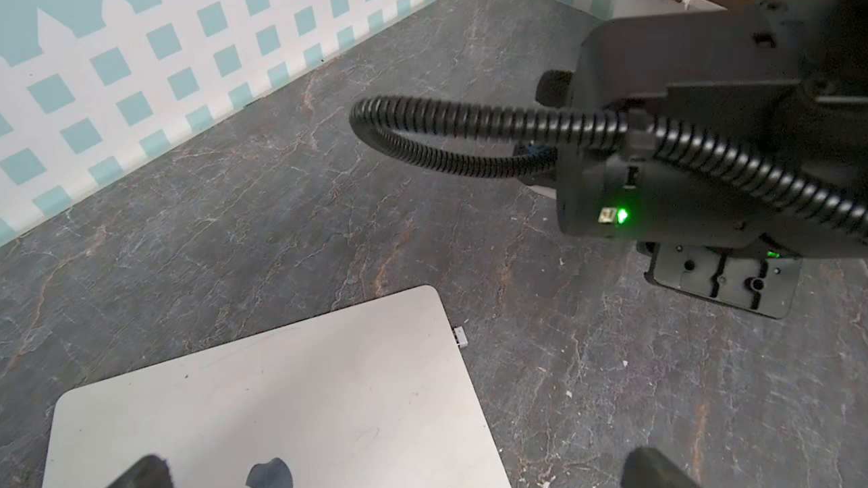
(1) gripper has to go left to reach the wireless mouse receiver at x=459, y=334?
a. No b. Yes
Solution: a
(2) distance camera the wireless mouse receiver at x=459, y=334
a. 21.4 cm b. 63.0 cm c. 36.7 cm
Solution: c
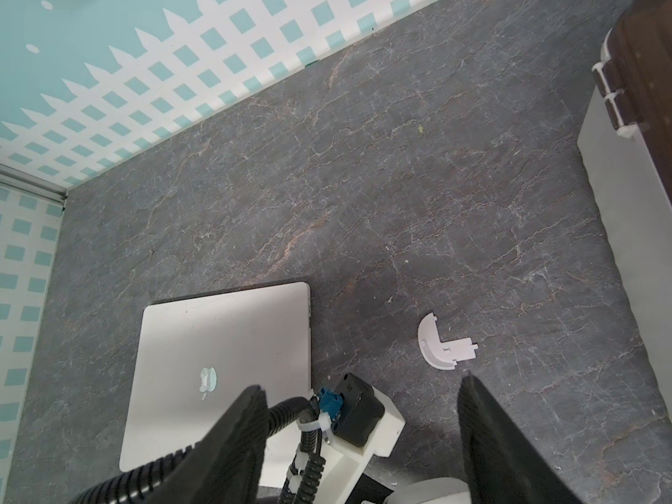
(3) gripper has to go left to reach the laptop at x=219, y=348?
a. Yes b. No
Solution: a
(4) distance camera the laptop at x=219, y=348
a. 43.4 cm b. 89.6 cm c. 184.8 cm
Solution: a
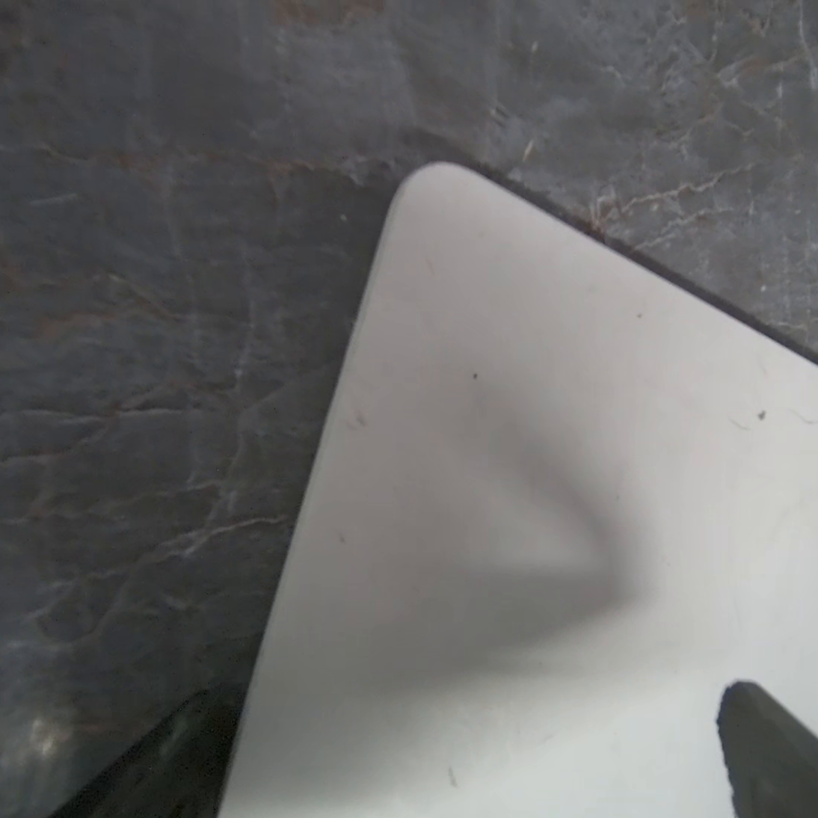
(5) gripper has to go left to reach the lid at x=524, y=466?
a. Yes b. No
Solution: b
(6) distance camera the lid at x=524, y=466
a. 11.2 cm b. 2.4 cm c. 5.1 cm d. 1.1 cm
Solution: a
